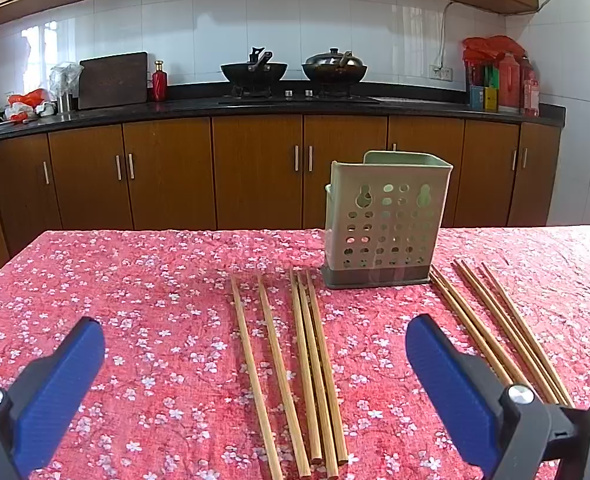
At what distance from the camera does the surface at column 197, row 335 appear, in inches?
~12.4 inches

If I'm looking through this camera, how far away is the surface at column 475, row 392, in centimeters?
~7.4 centimeters

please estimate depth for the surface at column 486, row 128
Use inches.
~60.5 inches

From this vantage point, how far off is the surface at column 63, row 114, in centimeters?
~157.7 centimeters

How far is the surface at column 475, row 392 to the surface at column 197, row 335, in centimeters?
~28.0 centimeters

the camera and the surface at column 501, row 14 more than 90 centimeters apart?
yes

